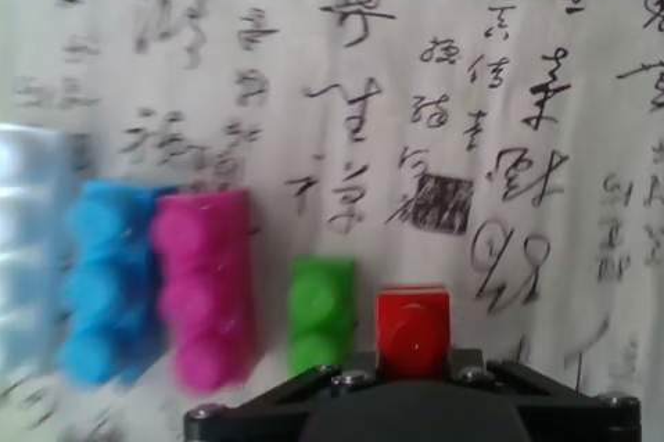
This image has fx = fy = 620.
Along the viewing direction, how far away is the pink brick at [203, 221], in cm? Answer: Roughly 27.2 centimetres.
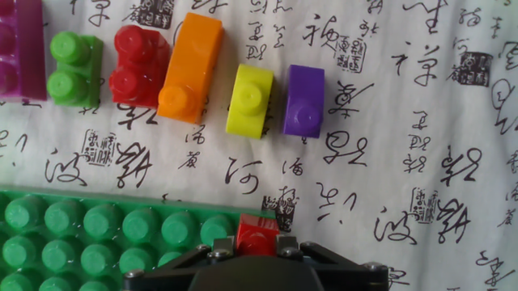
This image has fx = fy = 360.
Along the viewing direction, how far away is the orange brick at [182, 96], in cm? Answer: Roughly 28.1 centimetres.
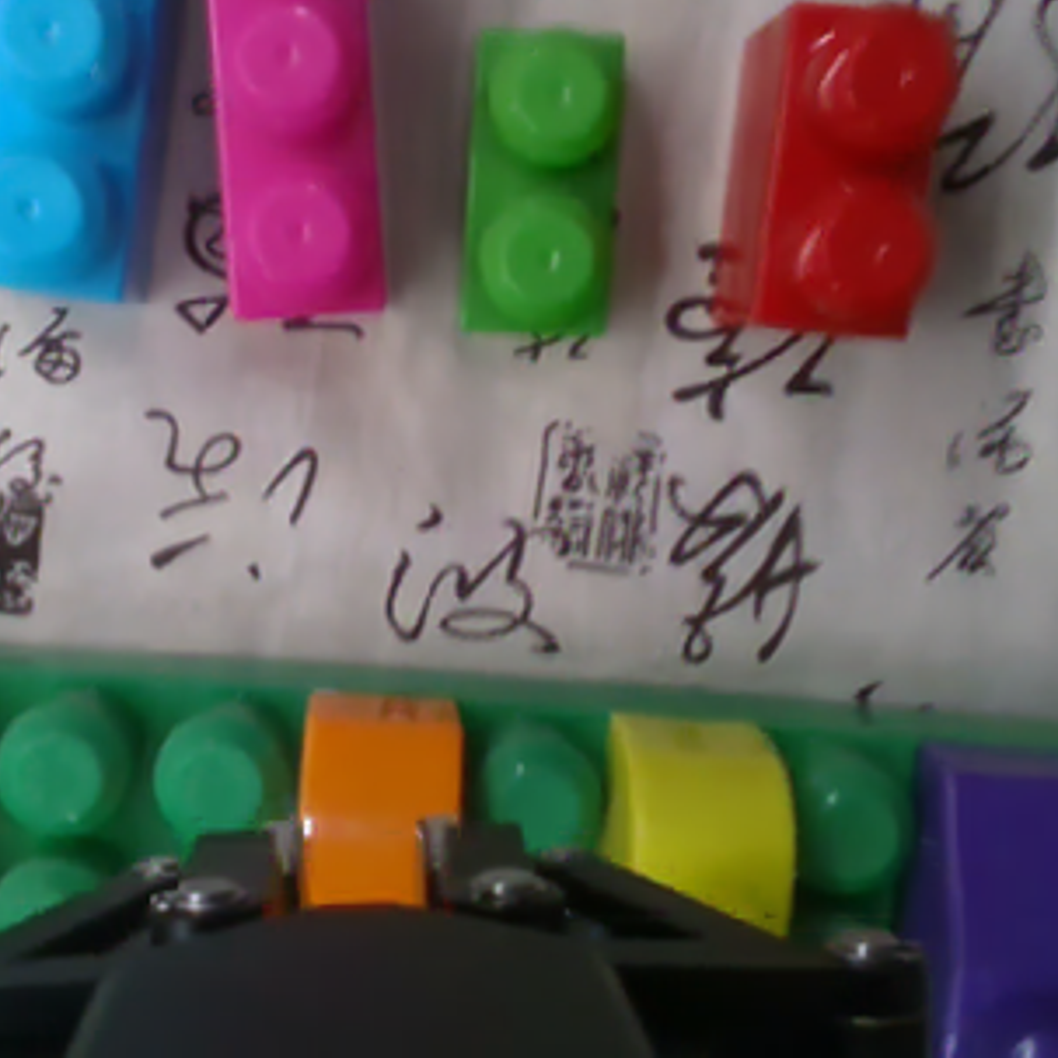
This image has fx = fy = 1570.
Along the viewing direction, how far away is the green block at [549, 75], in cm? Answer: Roughly 30.4 centimetres.
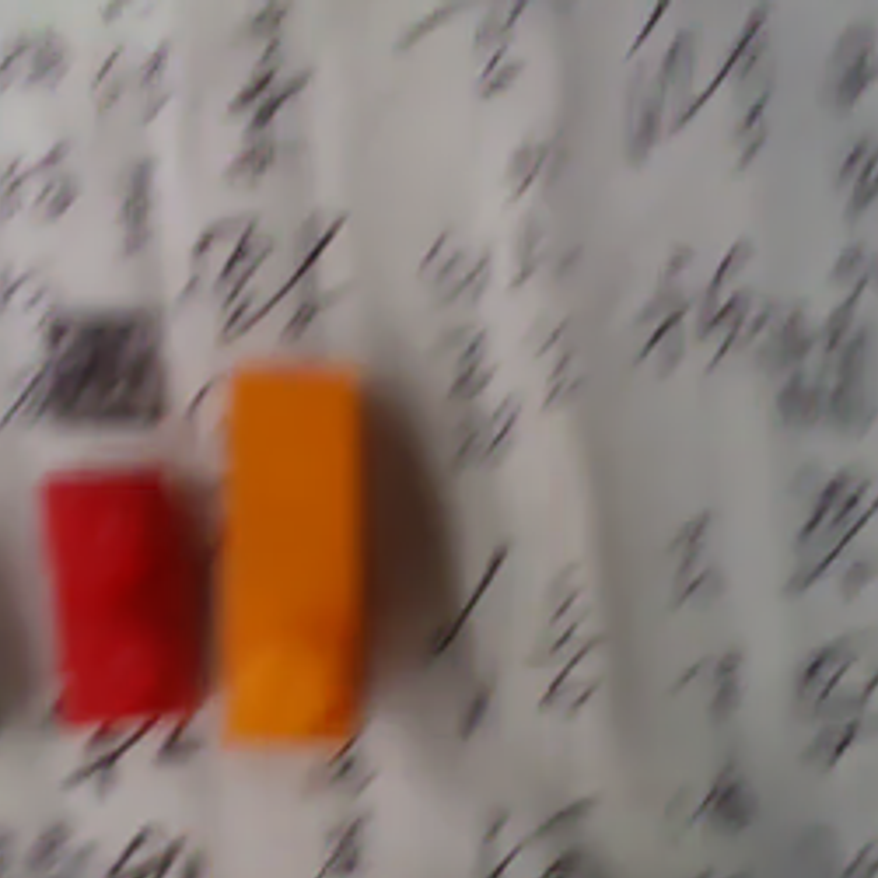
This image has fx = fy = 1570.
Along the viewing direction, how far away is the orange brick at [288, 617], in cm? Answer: Roughly 36.7 centimetres.
